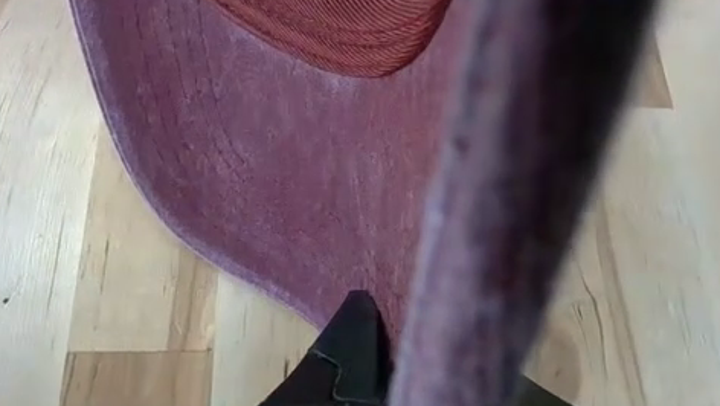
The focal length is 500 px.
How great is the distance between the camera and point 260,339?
15.3 cm

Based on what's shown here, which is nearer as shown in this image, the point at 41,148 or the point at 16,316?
the point at 16,316

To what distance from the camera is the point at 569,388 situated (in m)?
0.157

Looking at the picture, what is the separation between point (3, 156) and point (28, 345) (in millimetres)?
65

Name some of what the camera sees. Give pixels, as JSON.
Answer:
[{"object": "crown", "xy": [324, 3]}]

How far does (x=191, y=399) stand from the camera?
144 millimetres

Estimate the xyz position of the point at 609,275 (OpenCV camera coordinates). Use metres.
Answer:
(0.088, 0.026, 0.173)

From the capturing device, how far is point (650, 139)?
0.642ft

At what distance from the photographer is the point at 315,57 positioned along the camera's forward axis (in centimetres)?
16.2

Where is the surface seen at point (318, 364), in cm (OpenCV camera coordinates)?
(-0.6, 2.4, 7.2)

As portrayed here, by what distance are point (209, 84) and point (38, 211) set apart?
0.229 feet

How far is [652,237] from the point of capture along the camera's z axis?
0.591 ft

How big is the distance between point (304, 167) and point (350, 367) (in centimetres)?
9.2

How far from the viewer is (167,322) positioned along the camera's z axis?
15.2 cm

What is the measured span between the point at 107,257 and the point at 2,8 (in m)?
0.108

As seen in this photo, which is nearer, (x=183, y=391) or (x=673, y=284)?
(x=183, y=391)

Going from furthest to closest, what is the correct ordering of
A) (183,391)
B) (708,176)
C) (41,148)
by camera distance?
(708,176)
(41,148)
(183,391)

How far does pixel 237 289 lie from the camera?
0.517 feet
